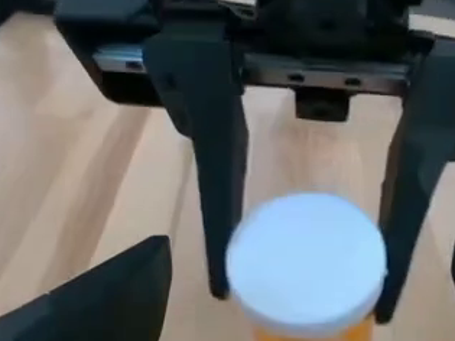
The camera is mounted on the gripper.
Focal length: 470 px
Test: the white cap width greater than 8 cm? (yes/no)
Answer: No.
